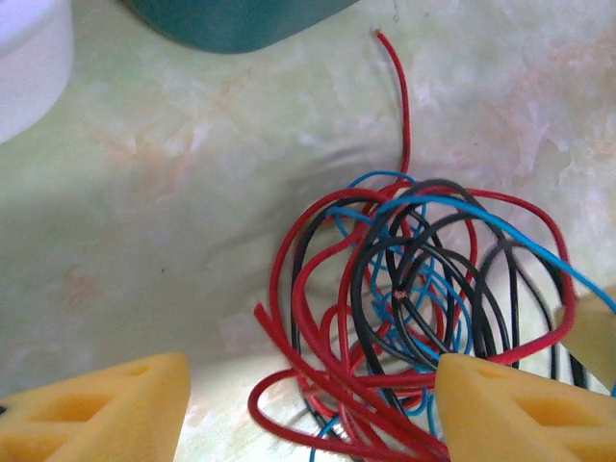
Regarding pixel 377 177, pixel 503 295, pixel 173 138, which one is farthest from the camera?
pixel 503 295

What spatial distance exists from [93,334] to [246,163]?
0.08 metres

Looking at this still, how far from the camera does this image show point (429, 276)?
0.561 ft

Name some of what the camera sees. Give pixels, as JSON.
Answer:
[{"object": "red cable", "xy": [404, 106]}]

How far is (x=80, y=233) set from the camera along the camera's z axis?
0.13 meters

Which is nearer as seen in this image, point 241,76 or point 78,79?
point 78,79

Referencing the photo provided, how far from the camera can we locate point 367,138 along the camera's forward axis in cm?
18.6

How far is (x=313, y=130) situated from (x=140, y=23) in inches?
3.22

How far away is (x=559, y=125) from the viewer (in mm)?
258

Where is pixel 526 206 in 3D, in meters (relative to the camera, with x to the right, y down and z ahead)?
(0.125, -0.014, 0.215)

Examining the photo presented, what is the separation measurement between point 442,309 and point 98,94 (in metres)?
0.17

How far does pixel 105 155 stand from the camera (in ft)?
0.44

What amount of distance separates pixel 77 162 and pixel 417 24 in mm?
192

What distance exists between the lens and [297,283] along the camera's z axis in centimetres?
13.5

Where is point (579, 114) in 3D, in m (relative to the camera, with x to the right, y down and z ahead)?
(0.197, -0.084, 0.271)

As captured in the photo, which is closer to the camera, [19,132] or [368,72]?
[19,132]

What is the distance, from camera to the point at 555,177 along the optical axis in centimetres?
24.5

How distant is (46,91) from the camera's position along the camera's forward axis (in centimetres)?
11.3
